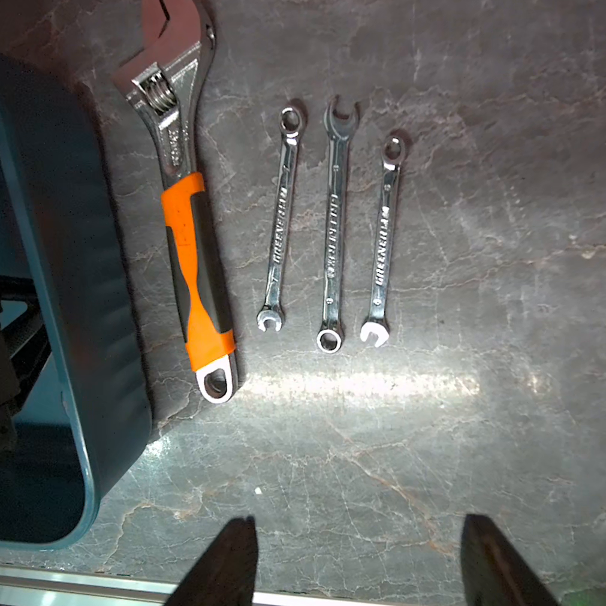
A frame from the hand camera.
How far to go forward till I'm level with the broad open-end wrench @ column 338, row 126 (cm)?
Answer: 14.8 centimetres
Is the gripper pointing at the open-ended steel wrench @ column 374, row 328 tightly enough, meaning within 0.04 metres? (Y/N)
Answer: Y
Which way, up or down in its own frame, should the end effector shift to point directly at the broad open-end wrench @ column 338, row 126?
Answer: up
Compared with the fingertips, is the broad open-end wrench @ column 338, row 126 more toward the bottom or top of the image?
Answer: top
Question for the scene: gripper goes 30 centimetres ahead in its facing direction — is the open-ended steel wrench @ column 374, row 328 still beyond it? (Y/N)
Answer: N
